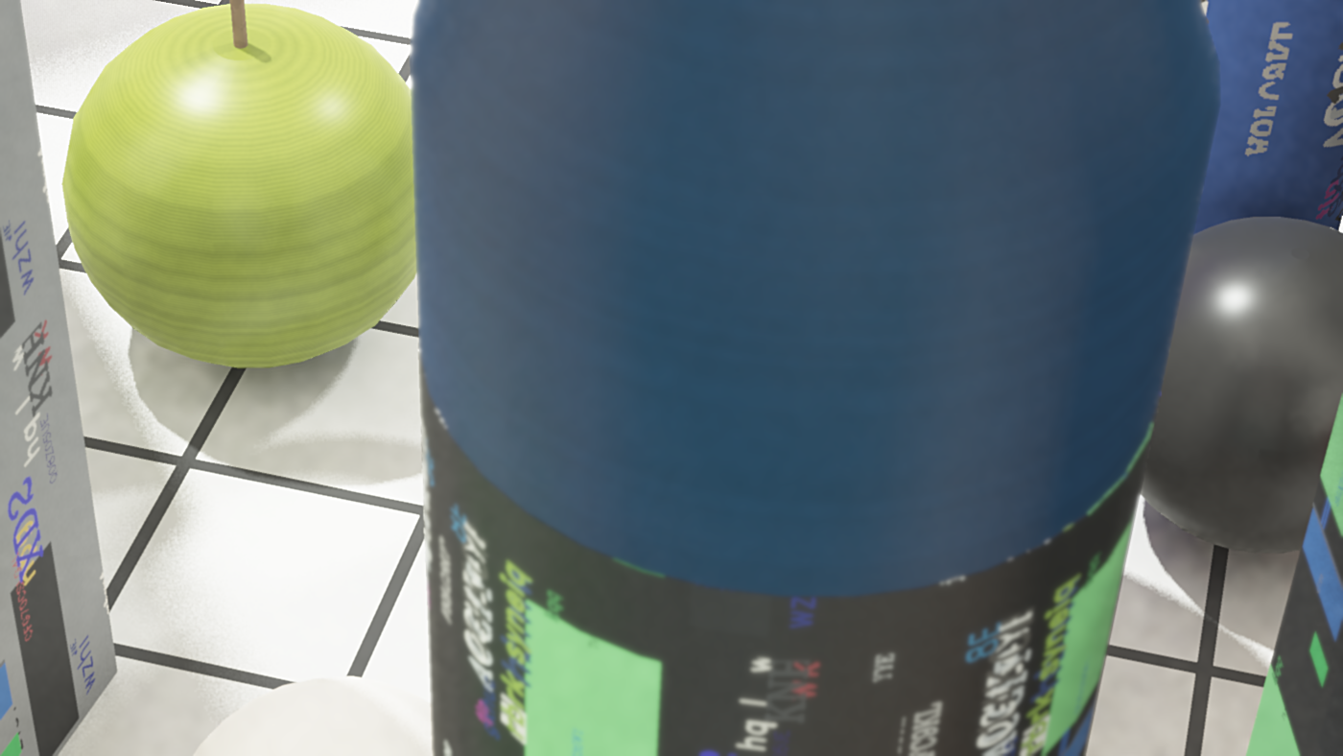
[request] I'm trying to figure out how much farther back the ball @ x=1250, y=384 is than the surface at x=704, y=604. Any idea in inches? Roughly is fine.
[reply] About 7 in
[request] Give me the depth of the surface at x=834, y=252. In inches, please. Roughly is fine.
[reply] About 9 in
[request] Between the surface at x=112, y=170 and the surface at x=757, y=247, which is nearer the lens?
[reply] The surface at x=757, y=247
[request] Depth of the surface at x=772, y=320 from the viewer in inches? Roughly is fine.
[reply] About 9 in
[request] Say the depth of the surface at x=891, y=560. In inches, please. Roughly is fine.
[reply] About 10 in
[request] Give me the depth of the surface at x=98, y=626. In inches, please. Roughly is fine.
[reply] About 17 in
